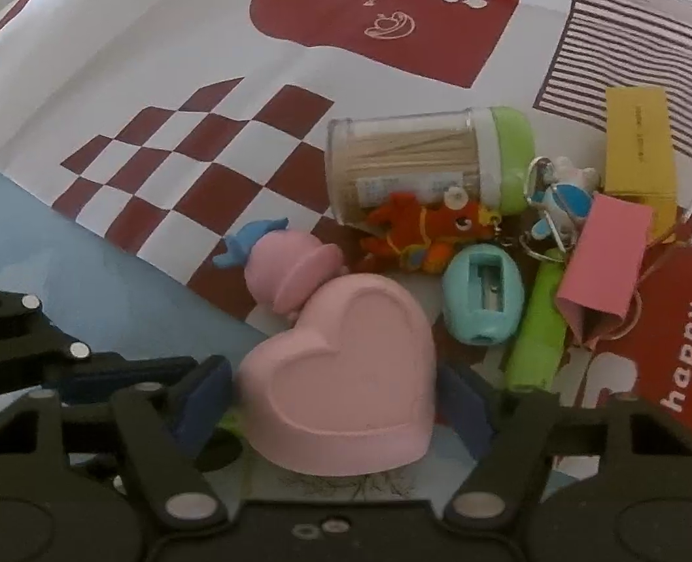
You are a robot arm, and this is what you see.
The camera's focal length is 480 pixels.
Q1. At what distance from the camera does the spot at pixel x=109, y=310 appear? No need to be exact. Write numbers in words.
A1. two hundred thirteen millimetres

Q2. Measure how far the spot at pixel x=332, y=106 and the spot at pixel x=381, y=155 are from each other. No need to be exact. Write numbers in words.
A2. eighty-five millimetres

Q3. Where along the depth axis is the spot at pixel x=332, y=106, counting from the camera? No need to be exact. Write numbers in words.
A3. two hundred fifty millimetres

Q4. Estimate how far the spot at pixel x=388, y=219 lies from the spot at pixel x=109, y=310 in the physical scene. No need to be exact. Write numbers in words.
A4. one hundred thirty-seven millimetres

